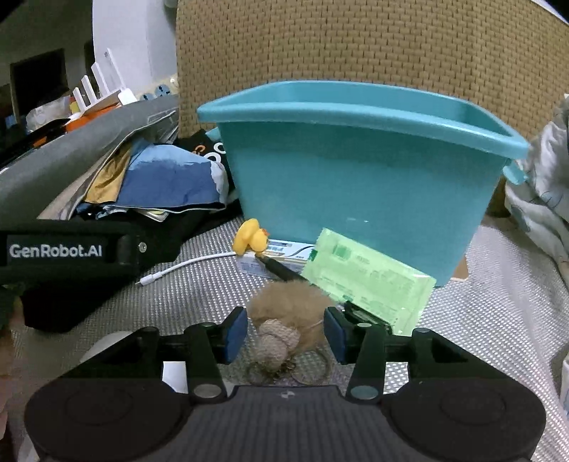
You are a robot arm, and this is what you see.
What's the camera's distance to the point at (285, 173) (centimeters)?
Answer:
It's 20.2 cm away.
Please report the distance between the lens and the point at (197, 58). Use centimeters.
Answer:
The point at (197, 58) sits about 38.7 cm away.
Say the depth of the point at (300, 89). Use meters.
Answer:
Depth: 0.290 m.
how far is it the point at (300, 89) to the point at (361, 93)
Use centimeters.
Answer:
They're about 7.8 cm apart.
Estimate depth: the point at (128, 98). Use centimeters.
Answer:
I'd estimate 39.5 cm.
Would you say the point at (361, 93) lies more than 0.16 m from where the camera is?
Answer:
yes
